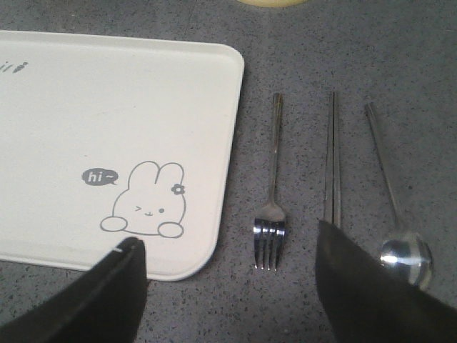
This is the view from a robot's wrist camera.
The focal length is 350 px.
### Looking from the camera, where would a wedge on the silver fork @ (x=270, y=216) stop it from drifting sideways into the spoon @ (x=405, y=253), left or right?
right

### If I drag the spoon @ (x=405, y=253) straight away from the silver fork @ (x=270, y=216), which way does it move in the image, left or right?
right

### If a printed copy of the photo were rotated by 180 degrees once, where would the white plate @ (x=116, y=124) be, left or right?
right

